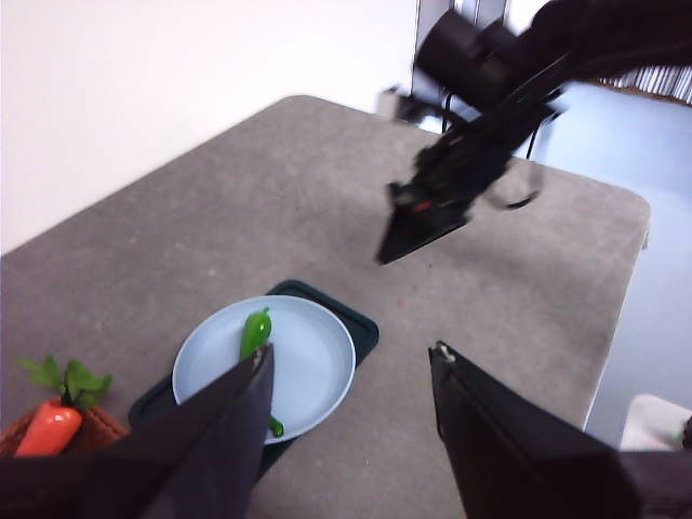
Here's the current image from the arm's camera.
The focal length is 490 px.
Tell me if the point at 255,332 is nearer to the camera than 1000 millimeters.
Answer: yes
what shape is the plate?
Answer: round
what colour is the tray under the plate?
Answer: it's a very dark colour, close to black.
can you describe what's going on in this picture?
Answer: a gripper is reaching over a grey-brown table with a plate on a dark tray, and a long green pepper-like vegetable lies on the plate. off to the left there's a red vegetable with leafy green tops in a brown basket. another dark robot arm hangs over the far side of the table, a bit blurry.
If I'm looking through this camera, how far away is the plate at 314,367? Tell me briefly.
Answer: The camera is 577 millimeters from the plate at 314,367.
